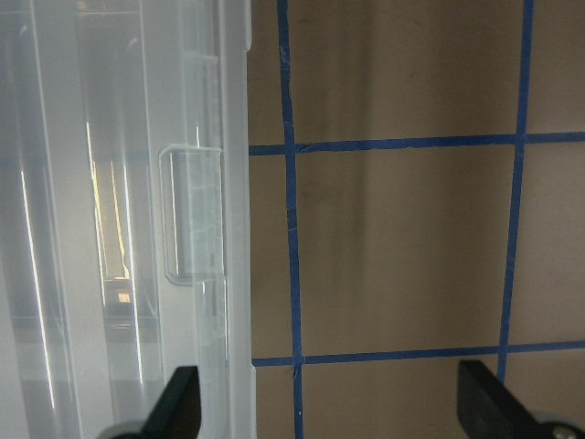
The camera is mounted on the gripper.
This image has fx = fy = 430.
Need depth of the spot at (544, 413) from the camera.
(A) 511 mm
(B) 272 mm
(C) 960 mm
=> (A) 511 mm
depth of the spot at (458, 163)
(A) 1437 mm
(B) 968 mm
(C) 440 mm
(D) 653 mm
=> (C) 440 mm
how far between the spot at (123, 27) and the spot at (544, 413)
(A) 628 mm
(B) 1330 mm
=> (A) 628 mm
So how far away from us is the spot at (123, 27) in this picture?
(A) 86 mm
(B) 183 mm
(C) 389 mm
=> (C) 389 mm
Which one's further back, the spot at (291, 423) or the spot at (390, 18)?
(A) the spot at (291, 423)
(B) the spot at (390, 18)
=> (A) the spot at (291, 423)
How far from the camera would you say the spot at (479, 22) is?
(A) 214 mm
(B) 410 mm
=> (B) 410 mm
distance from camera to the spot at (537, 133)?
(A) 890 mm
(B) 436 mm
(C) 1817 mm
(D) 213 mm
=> (B) 436 mm
